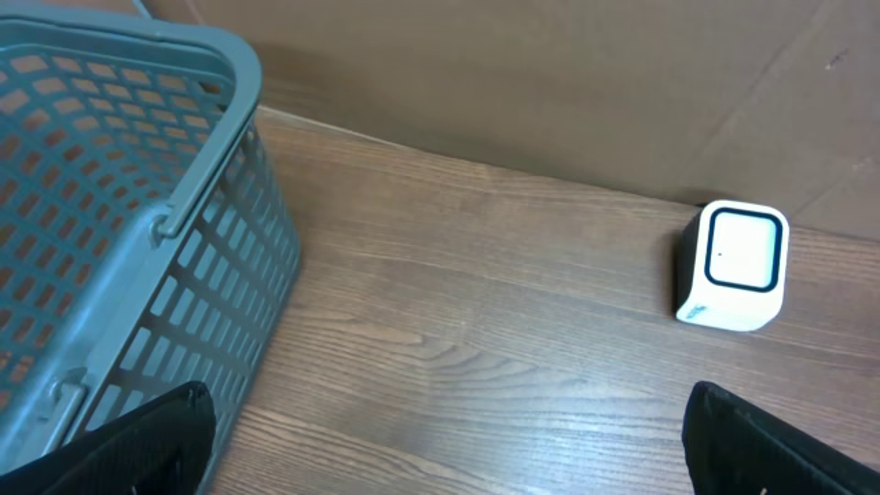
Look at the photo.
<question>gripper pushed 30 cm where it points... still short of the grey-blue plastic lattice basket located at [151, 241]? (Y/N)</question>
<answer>N.</answer>
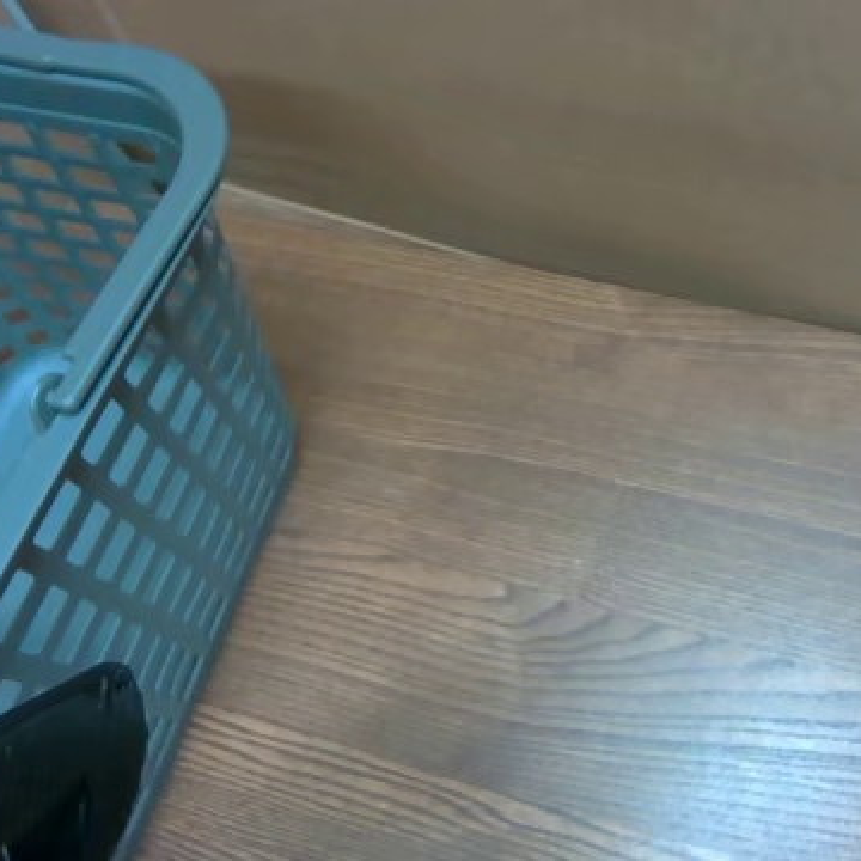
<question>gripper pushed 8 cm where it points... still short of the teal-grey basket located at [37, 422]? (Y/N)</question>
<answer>Y.</answer>
